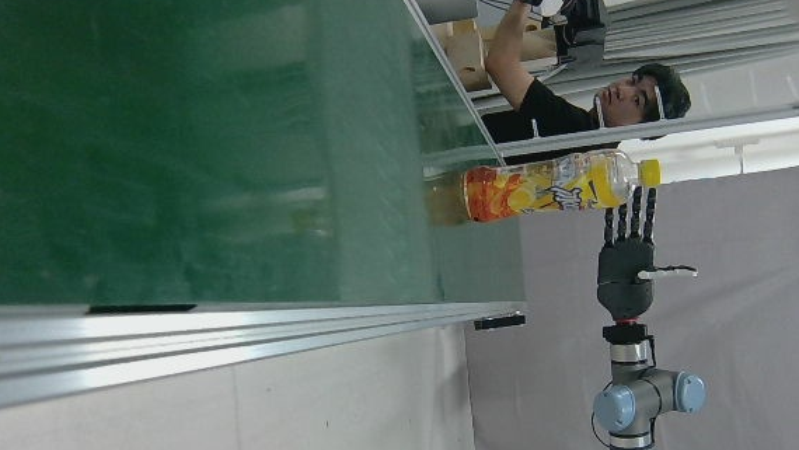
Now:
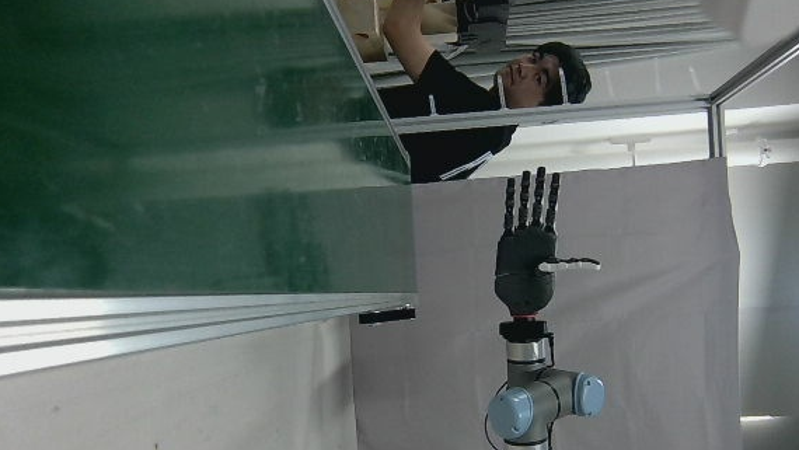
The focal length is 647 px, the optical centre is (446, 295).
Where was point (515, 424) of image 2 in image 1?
[618, 417]
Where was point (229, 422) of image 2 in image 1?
[374, 410]
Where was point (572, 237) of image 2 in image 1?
[673, 245]
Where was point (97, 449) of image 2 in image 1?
[292, 421]
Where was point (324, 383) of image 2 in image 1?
[445, 382]
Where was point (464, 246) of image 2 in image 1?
[568, 256]
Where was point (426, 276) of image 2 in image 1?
[534, 286]
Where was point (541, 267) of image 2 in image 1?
[641, 275]
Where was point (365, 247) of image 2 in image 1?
[483, 263]
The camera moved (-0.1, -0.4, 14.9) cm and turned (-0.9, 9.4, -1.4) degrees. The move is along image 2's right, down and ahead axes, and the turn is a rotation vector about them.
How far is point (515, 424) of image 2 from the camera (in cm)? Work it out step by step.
Match in image 1: (618, 417)
Lens distortion: small
Corrected for the turn = (618, 417) rotated by (0.9, -9.4, 1.4) degrees = (505, 406)
Shift in y = 406 - 424 = -18 px
Pixels from centre = 406 - 295 = 111 px
Depth = (focal length · move down - pixels from centre · move ahead) / shift = (647 · (-0.4) - 111 · 14.9) / (-18) = (-258.8 - 1653.9) / (-18) = -1912.7 / (-18) = 106.3 cm
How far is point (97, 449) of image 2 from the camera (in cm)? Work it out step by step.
Match in image 1: (292, 421)
Lens distortion: small
Corrected for the turn = (292, 421) rotated by (0.9, -9.4, 1.4) degrees = (172, 412)
Shift in x = 172 - 97 = 75 px
Pixels from centre = 172 - 446 = -274 px
Depth = (focal length · move right - pixels from centre · move ahead) / shift = (647 · (-0.1) - (-274) · 14.9) / 75 = (-64.7 - (-4082.6)) / 75 = 4017.9 / 75 = 53.6 cm
